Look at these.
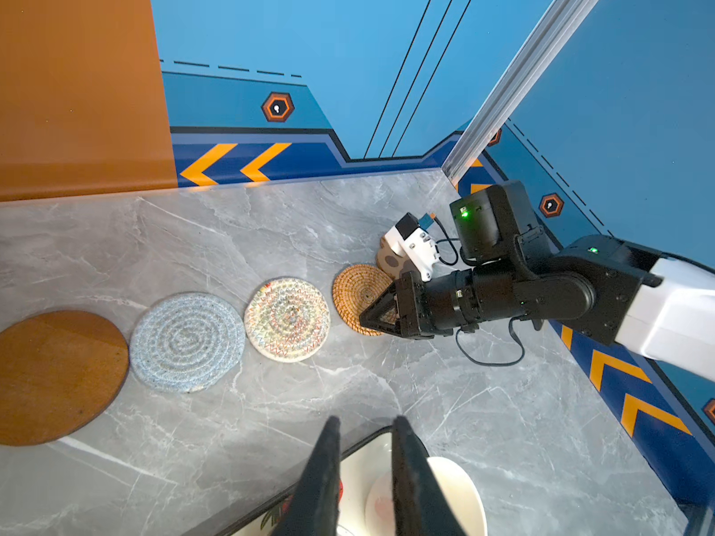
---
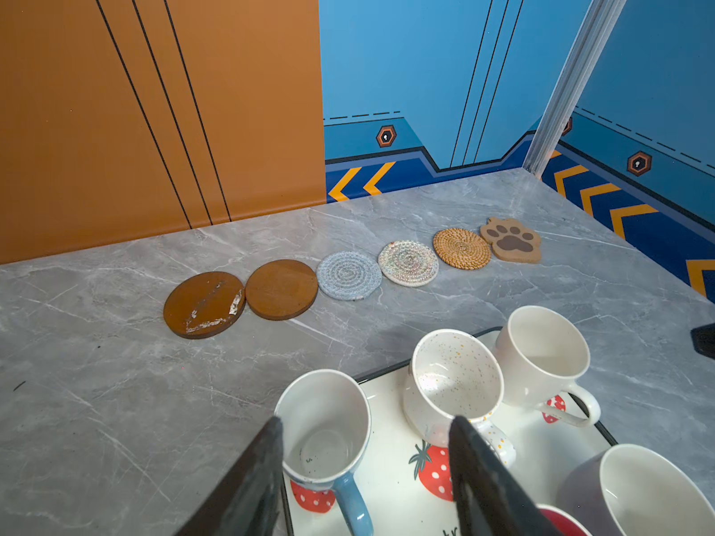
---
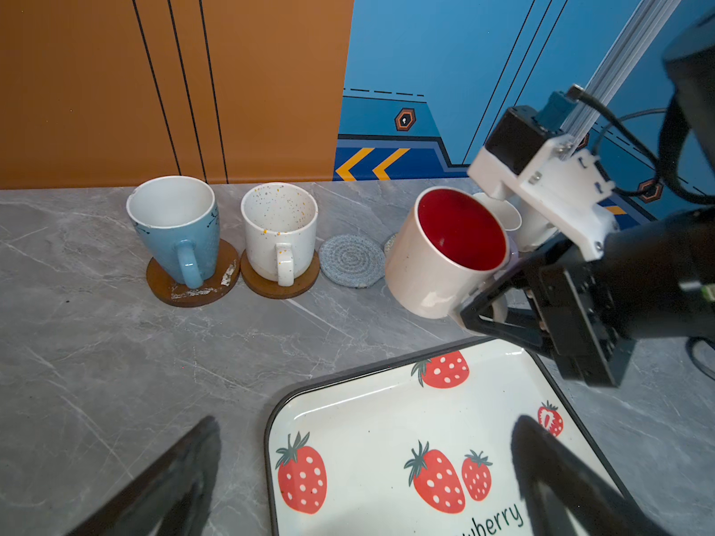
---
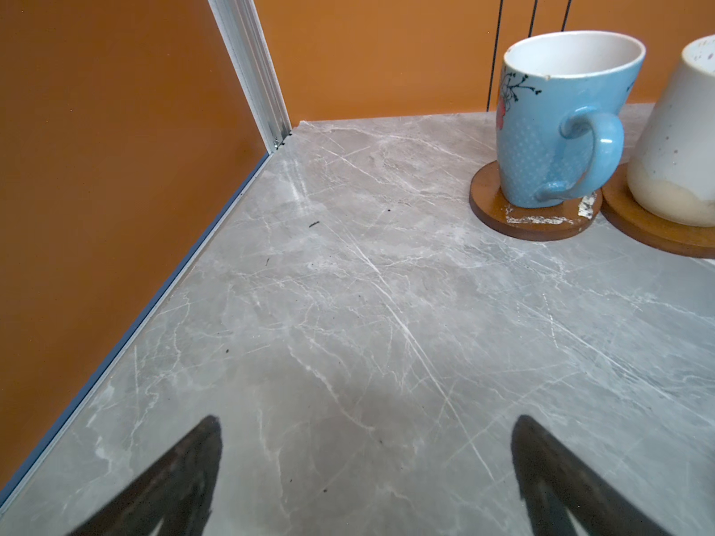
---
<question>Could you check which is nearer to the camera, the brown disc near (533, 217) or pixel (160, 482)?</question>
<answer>Pixel (160, 482).</answer>
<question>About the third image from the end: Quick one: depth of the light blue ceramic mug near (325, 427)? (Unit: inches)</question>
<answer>Around 13.3 inches.</answer>
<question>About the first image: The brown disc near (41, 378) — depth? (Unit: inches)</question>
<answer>Around 10.8 inches.</answer>
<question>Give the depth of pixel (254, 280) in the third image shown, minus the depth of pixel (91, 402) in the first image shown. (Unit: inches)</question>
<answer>5.1 inches.</answer>
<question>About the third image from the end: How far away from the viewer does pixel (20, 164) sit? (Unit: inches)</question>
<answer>Around 17.6 inches.</answer>
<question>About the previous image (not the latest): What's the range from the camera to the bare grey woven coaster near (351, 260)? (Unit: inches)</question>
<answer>Around 18.5 inches.</answer>
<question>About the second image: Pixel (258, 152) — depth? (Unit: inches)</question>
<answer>Around 21.8 inches.</answer>
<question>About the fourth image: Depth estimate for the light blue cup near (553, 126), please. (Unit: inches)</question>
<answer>Around 7.5 inches.</answer>
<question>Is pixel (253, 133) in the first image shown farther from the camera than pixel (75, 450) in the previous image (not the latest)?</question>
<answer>Yep.</answer>
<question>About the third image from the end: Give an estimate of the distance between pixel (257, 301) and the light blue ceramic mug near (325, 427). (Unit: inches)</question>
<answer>Around 7.8 inches.</answer>
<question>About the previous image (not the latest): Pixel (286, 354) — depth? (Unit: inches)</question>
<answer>Around 14.3 inches.</answer>
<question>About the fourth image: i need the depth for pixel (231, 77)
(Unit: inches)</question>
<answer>Around 16.6 inches.</answer>
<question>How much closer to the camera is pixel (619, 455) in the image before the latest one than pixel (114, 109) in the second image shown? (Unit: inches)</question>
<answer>3.4 inches.</answer>
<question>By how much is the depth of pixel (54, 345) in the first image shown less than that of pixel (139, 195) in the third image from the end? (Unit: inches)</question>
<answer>9.5 inches.</answer>
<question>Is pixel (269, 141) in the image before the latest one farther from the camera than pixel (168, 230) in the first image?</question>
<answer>Yep.</answer>
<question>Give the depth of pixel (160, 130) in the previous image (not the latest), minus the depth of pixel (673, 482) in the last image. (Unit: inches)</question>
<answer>13.2 inches.</answer>
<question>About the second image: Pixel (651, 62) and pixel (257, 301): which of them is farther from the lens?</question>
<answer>Pixel (651, 62).</answer>
